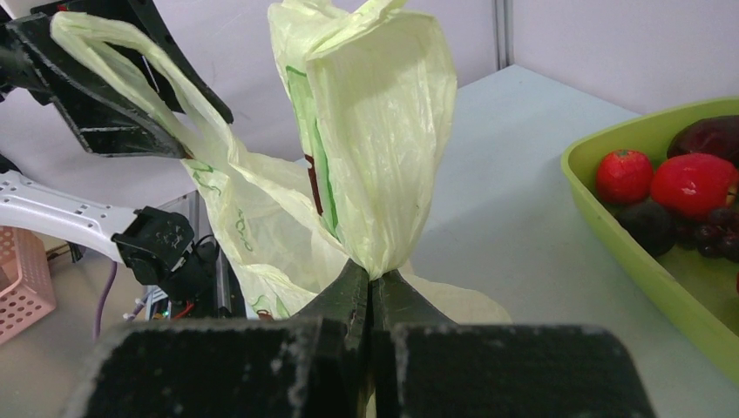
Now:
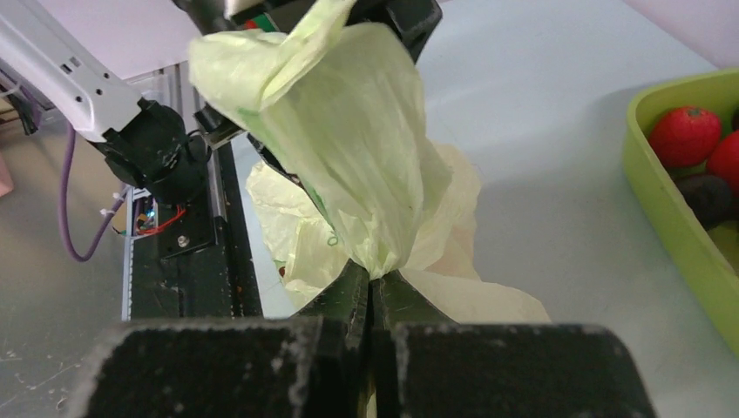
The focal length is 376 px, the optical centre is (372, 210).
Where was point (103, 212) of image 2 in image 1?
[125, 316]
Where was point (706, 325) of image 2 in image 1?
[685, 345]
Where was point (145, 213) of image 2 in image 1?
[161, 313]
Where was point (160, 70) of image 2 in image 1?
[183, 196]
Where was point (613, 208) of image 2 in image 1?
[576, 249]
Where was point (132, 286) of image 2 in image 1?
hidden
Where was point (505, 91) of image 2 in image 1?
[467, 167]
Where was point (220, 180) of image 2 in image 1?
[225, 277]
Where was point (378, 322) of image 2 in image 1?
on the gripper
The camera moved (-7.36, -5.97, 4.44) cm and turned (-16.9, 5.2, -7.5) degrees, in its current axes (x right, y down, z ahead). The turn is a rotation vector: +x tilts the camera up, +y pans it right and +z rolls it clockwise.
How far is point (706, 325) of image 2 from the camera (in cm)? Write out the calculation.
Same point in image 1: (685, 345)
Lens distortion: small
Corrected for the turn = (685, 345) rotated by (16.9, -5.2, 7.5) degrees = (602, 256)
Disparity in x = 602 - 706 = -104 px
Pixels from centre = 602 - 372 = 230 px
Depth = (focal length * move right - pixels from centre * move ahead) / disparity = (376 * (-7.36) - 230 * 4.44) / (-104) = (-2767.36 - 1021.2) / (-104) = -3788.56 / (-104) = 36.4 cm
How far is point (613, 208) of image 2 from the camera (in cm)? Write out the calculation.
Same point in image 1: (576, 249)
Lens distortion: small
Corrected for the turn = (576, 249) rotated by (16.9, -5.2, 7.5) degrees = (535, 161)
Disparity in x = 535 - 613 = -78 px
Pixels from centre = 535 - 372 = 163 px
Depth = (focal length * move right - pixels from centre * move ahead) / disparity = (376 * (-7.36) - 163 * 4.44) / (-78) = (-2767.36 - 723.72) / (-78) = -3491.08 / (-78) = 44.8 cm
